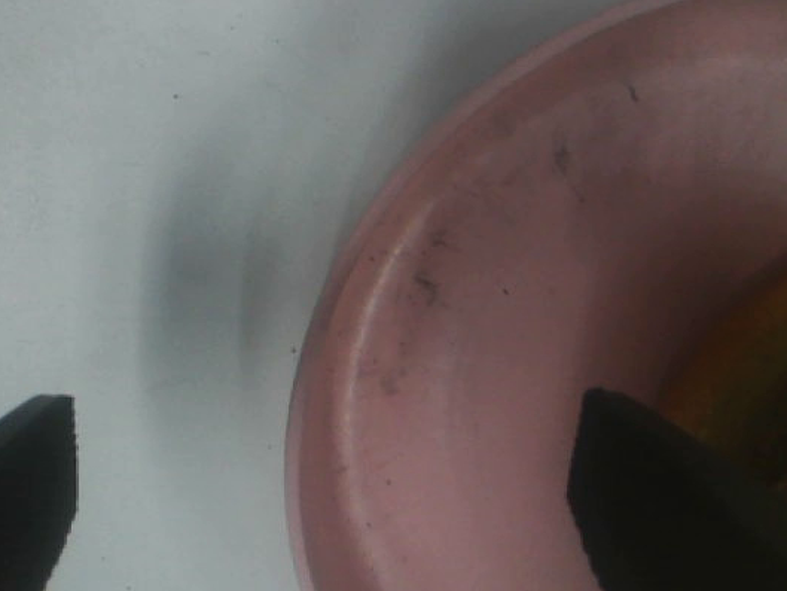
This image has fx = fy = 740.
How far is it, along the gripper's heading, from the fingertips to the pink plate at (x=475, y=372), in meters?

Roughly 0.051 m.

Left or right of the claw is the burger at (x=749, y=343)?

I'd say right.

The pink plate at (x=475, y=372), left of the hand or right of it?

Right.

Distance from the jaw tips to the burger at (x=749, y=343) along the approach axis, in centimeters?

4.2 cm ahead.

